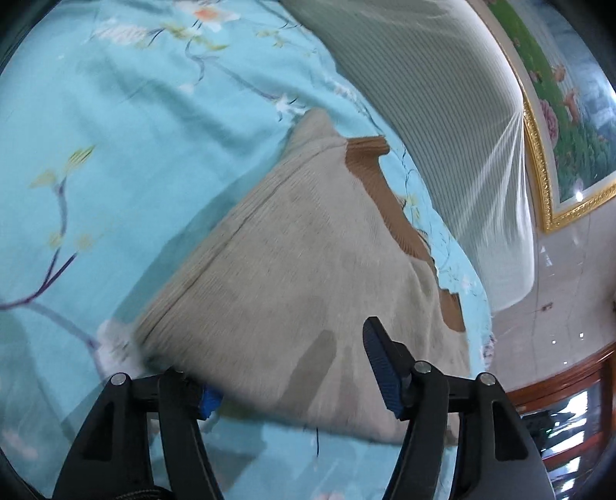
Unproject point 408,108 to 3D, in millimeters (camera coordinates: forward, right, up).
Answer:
(366, 204, 293)

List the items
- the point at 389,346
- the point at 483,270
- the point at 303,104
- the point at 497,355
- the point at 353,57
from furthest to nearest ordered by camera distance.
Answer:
the point at 497,355 → the point at 483,270 → the point at 353,57 → the point at 303,104 → the point at 389,346

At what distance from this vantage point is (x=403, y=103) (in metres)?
0.363

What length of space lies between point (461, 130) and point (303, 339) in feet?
1.624

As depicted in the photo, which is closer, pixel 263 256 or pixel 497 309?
pixel 263 256

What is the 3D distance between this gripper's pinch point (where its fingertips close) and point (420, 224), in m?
0.291

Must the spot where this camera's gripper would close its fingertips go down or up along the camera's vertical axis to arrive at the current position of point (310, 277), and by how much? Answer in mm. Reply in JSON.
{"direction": "up", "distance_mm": 25}

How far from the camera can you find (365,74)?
0.347 m

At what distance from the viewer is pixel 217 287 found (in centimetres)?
8.4

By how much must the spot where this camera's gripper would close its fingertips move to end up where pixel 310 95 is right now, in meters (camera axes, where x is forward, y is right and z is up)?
(0.093, 0.007, 0.219)

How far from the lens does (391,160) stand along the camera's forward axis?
0.315 metres

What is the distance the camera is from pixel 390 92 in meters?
0.358

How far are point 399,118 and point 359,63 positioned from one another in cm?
13.8

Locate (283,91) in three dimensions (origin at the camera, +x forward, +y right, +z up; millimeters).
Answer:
(194, -22, 167)

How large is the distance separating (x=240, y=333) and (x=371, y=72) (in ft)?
1.600

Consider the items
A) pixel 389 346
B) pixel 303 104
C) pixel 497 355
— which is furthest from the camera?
pixel 497 355

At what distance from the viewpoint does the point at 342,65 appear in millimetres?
348

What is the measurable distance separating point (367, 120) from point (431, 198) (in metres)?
0.310

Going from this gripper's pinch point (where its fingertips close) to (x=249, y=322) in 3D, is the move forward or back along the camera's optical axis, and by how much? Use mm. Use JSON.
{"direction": "back", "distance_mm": 41}

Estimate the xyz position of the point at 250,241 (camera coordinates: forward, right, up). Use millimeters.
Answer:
(99, -23, 7)

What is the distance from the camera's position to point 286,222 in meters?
0.116

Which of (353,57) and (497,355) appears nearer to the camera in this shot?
(353,57)

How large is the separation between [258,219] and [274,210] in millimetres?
12

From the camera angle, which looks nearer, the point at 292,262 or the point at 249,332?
the point at 249,332

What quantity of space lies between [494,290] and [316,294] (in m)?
0.994

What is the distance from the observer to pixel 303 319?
110 millimetres

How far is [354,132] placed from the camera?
0.863 ft
